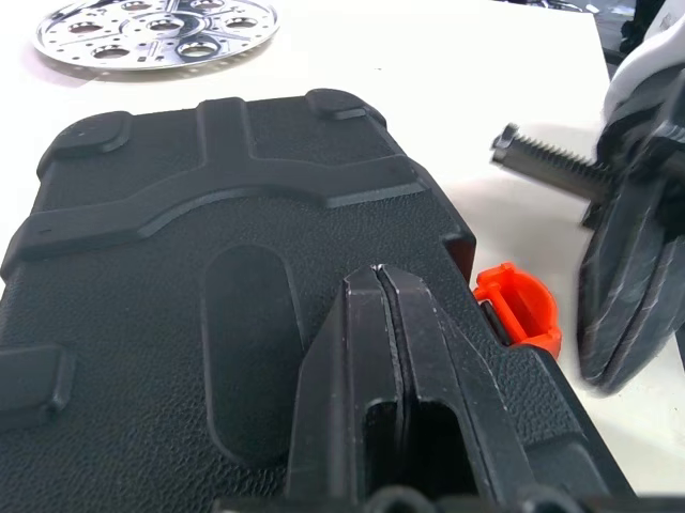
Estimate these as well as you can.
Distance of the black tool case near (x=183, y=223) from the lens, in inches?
Roughly 4.7 in from the viewpoint.

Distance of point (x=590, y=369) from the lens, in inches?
Roughly 4.4 in from the viewpoint.

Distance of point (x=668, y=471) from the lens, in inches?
Roughly 4.9 in from the viewpoint.

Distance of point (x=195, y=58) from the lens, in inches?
Roughly 11.7 in from the viewpoint.

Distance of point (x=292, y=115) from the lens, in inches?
Roughly 6.3 in from the viewpoint.

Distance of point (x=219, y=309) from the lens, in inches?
Roughly 3.9 in from the viewpoint.

